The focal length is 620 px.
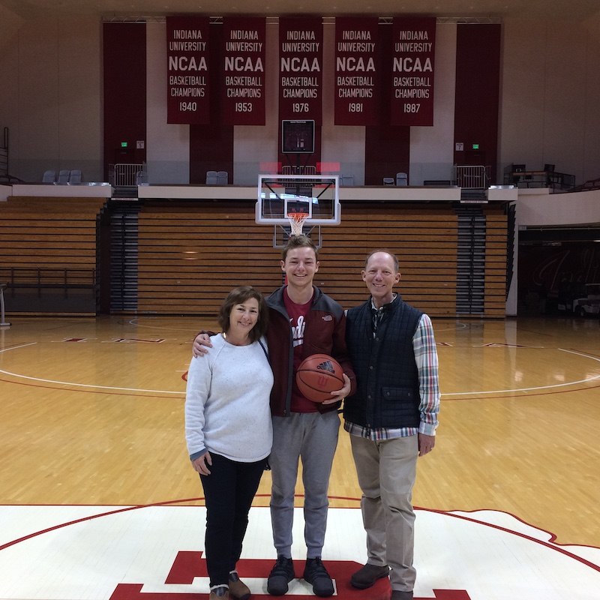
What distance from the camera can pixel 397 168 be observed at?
1908cm

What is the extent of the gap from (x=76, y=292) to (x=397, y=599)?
693 inches

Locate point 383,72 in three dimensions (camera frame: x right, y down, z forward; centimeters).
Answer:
(271, -739, 2002)

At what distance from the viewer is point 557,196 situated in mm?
19234

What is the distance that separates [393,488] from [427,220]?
58.2ft

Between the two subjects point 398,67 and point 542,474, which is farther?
point 398,67

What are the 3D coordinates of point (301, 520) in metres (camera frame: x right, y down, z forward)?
(0.01, 1.31, 3.65)

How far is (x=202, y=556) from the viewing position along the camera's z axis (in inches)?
124

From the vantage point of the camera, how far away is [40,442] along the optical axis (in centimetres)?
534

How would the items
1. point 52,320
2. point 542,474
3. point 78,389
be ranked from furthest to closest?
point 52,320, point 78,389, point 542,474

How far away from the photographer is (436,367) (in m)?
2.69

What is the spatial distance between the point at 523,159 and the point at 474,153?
1.66 m

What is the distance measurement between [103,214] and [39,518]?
17.4 m

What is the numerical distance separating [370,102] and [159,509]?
1790cm

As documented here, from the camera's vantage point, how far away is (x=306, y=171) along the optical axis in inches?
661

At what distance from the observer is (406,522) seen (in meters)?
2.63

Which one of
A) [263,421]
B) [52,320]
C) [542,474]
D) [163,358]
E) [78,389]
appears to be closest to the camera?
[263,421]

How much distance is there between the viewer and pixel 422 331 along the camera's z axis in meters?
2.70

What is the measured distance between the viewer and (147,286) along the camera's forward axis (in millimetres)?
19859

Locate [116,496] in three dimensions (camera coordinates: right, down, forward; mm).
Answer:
(-1205, 1294, 4055)

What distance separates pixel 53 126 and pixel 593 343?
17.5 metres

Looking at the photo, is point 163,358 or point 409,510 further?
point 163,358

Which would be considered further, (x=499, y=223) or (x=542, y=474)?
(x=499, y=223)
